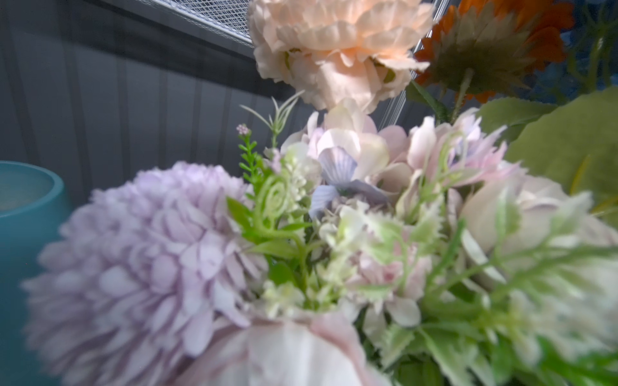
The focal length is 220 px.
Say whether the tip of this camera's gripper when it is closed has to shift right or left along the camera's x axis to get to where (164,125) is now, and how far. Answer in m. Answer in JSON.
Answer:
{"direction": "left", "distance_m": 0.279}

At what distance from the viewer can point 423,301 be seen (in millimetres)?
67

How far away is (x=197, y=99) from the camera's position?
42.7cm

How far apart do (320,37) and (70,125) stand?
0.460 metres

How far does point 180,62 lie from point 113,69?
3.87 inches

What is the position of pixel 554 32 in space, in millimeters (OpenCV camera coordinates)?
(173, -106, 153)

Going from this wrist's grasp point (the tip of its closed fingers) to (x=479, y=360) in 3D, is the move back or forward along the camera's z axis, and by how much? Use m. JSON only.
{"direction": "back", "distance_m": 0.041}

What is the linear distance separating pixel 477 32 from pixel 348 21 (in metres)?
0.137

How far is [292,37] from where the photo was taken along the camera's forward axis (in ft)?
0.374

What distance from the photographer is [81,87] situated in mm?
335

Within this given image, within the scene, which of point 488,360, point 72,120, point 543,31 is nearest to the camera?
point 488,360

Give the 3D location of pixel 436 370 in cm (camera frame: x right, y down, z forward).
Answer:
(3.5, 4.6, 6.0)

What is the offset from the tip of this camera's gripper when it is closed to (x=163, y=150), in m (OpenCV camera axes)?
(-0.295, -0.131, 0.343)

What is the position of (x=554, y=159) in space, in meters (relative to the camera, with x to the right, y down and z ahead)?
(0.128, -0.017, 0.113)

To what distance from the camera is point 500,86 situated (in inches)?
7.42

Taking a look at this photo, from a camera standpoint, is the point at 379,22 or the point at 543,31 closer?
the point at 379,22

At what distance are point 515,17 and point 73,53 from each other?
52.2cm

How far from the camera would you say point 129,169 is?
42.1 centimetres

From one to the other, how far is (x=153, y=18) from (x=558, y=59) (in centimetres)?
49.4

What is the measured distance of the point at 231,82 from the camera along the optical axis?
445mm

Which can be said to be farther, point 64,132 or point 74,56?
point 64,132

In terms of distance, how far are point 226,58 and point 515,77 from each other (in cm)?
43.8

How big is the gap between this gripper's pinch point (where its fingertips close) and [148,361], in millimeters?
58

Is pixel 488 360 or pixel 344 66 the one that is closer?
pixel 488 360

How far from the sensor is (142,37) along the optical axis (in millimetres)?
344

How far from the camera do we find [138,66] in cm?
35.8

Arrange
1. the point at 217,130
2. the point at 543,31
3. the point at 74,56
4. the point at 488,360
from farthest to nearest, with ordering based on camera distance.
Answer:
the point at 217,130
the point at 74,56
the point at 543,31
the point at 488,360
